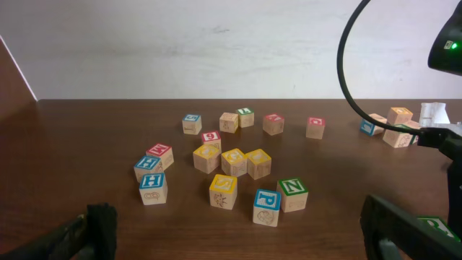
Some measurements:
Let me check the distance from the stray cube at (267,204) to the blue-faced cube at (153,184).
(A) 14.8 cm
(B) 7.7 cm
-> A
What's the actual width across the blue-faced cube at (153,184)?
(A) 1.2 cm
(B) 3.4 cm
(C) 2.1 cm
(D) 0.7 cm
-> B
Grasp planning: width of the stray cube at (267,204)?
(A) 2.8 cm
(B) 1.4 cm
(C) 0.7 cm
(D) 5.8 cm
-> A
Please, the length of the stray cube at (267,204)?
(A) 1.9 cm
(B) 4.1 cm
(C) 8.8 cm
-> B
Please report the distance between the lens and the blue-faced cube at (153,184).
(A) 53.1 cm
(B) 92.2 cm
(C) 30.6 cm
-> C
